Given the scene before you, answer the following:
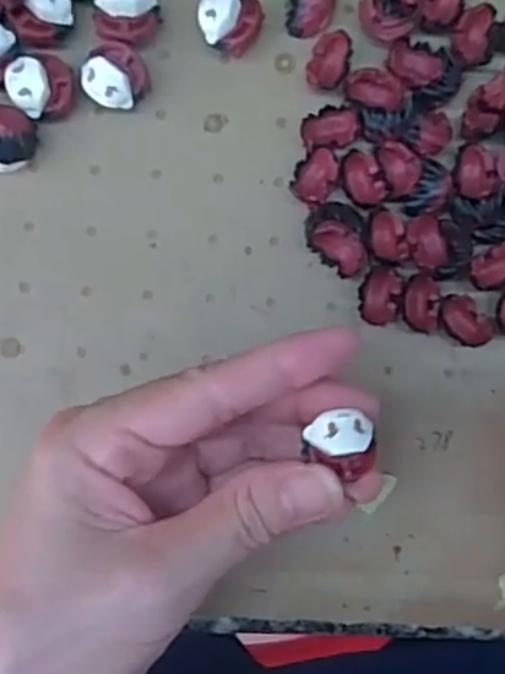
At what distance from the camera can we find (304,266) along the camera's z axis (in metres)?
0.264

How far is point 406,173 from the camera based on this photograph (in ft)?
0.853

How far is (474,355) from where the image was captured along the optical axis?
25.9 cm

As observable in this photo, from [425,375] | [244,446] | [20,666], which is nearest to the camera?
[20,666]

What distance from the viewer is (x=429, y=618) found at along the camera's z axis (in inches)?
10.13

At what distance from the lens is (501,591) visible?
0.254 m

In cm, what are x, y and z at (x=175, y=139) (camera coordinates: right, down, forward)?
(-2.5, -6.6, 27.1)

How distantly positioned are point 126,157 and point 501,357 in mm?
141

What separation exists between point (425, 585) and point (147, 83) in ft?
0.617

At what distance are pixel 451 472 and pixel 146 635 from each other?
0.378ft

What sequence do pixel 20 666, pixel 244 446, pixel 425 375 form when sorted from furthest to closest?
pixel 425 375, pixel 244 446, pixel 20 666

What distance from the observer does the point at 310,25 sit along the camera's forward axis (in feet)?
0.868

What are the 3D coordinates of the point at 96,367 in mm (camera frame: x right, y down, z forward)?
(-51, 10, 266)

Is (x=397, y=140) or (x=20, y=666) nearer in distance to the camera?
(x=20, y=666)

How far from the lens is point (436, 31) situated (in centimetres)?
26.8

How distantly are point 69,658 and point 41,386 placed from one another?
99 mm

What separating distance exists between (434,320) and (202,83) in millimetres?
110

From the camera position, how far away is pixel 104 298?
0.879ft

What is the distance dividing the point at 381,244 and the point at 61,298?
10.7 centimetres

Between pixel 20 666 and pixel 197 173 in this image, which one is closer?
pixel 20 666

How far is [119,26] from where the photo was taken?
262 millimetres

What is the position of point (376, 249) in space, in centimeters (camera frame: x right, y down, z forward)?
(4.1, -2.9, 26.0)

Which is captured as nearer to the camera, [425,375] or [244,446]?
[244,446]
